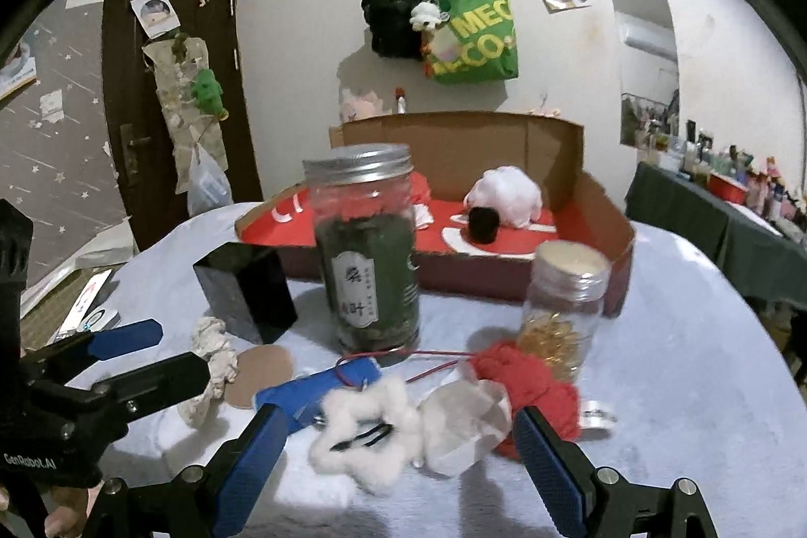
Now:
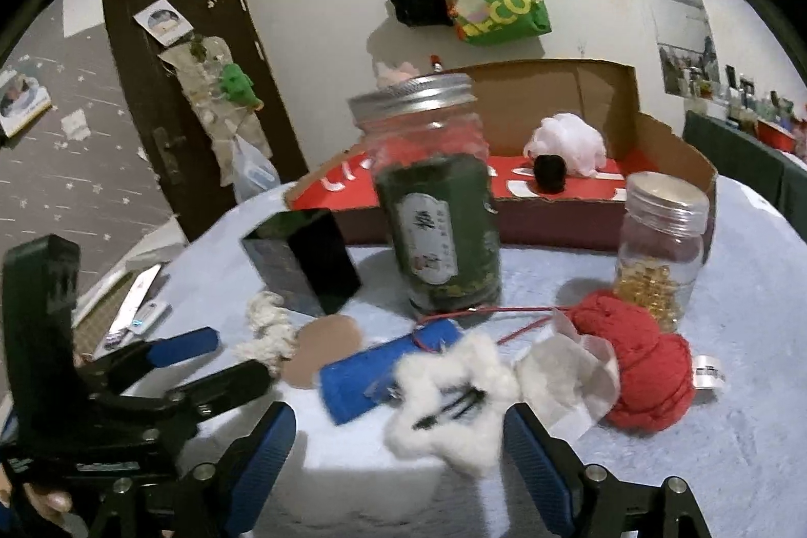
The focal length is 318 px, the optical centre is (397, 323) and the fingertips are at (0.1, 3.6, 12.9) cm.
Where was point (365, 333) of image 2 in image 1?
[297, 364]
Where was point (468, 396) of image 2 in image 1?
[381, 427]
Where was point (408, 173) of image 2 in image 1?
[343, 233]
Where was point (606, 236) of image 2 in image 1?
[521, 290]
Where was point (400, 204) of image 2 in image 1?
[335, 259]
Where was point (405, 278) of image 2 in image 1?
[335, 318]
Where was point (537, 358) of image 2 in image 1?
[440, 398]
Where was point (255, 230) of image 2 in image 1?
[206, 257]
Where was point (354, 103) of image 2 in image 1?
[307, 164]
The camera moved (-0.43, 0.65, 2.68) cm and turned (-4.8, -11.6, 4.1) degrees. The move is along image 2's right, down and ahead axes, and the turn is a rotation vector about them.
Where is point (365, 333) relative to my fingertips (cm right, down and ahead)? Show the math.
Match in image 1: (297, 364)
Lens distortion: small
With the camera's turn undone = (297, 364) rotated by (4.8, 11.6, -4.1) degrees = (367, 340)
Disparity in y = 340 - 333 = 7 px, too small to triangulate
Estimated depth: about 19.1 cm
Right of the camera = (x - centre x) * depth / focal length = (365 - 397) * 19.1 / 318 = -1.9 cm
Down from the camera = (y - centre y) * depth / focal length = (333 - 323) * 19.1 / 318 = 0.6 cm
Offset = (right, down, depth) - fingertips = (-1.9, 0.6, 19.1) - (0.1, 3.6, 12.9) = (-2.0, -3.0, 6.2) cm
Between the fingers? no
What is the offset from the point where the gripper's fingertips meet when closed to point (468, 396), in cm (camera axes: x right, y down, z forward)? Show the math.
Match in image 1: (381, 427)
Lens distortion: too large to triangulate
Estimated depth: about 13.1 cm
Right of the camera = (x - centre x) * depth / focal length = (468 - 397) * 13.1 / 318 = 2.9 cm
Down from the camera = (y - centre y) * depth / focal length = (396 - 323) * 13.1 / 318 = 3.0 cm
Offset = (right, down, depth) - fingertips = (2.9, 3.0, 13.1) - (0.1, 3.6, 12.9) = (2.8, -0.6, 0.2) cm
Between the fingers? maybe
